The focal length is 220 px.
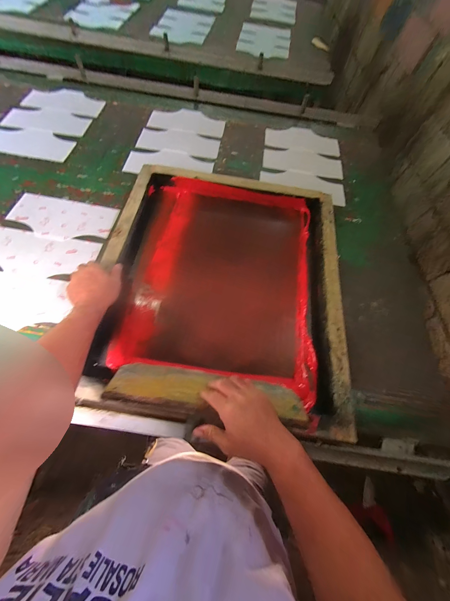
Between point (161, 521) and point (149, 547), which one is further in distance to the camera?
point (161, 521)

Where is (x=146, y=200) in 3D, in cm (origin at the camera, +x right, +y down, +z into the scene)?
(-25.2, -31.8, 70.6)

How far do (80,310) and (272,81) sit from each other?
158.9 centimetres

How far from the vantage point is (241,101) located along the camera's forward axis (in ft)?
3.349

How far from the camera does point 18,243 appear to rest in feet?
2.068

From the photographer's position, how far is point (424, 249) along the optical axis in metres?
1.391

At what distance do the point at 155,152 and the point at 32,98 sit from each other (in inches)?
25.15

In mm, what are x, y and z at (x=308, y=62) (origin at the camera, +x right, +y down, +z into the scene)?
(502, -1421, 1321)

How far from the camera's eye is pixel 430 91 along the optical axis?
1408mm

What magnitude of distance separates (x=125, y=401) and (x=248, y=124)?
113.6 centimetres

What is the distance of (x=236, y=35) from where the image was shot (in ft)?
4.618

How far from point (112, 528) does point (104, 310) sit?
0.348 meters

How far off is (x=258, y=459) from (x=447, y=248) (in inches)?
64.61

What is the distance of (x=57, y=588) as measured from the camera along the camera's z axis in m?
0.187

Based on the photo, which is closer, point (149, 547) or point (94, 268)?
point (149, 547)

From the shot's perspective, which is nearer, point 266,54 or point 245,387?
point 245,387

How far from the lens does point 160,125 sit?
0.930 metres

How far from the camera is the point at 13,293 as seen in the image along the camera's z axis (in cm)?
55.7

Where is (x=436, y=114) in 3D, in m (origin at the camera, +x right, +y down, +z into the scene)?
(1.325, -1.165, 1.385)

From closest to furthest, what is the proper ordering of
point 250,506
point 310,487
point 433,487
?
1. point 310,487
2. point 250,506
3. point 433,487

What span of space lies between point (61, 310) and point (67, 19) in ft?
6.474

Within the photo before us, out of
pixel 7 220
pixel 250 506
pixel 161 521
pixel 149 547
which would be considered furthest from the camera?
pixel 7 220

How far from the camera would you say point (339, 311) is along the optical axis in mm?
558
